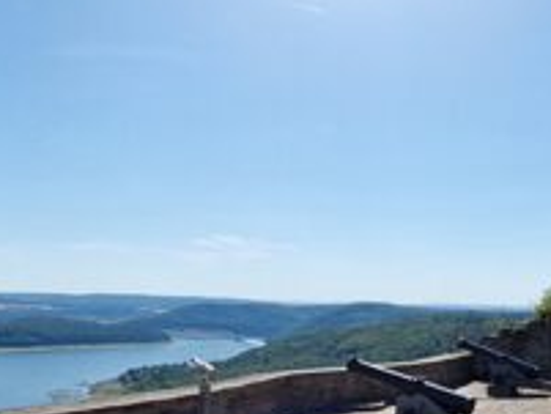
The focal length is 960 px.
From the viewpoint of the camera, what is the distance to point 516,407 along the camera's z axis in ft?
46.4

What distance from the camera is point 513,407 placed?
46.3 ft

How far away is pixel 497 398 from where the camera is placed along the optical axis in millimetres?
15252

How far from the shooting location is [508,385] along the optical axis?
617 inches

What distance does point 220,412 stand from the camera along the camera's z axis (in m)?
10.2

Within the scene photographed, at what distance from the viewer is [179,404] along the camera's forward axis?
9.47 metres

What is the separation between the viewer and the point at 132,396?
9.21 m

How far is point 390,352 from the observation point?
75.4m
